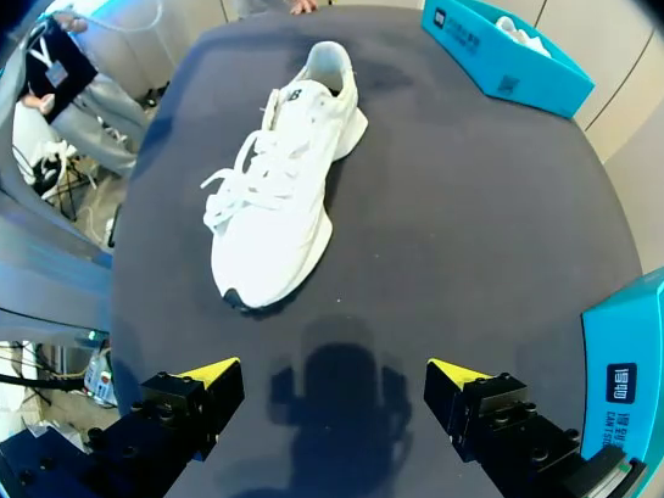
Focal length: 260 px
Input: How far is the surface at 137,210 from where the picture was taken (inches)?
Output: 11.6 in or so.
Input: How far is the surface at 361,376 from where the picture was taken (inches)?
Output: 8.6 in or so.
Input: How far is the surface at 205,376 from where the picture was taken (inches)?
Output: 3.1 in or so.
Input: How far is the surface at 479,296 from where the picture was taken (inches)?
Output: 9.4 in or so.
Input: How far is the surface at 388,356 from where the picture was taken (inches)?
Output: 8.8 in or so.
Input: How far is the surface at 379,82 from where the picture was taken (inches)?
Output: 14.2 in or so.
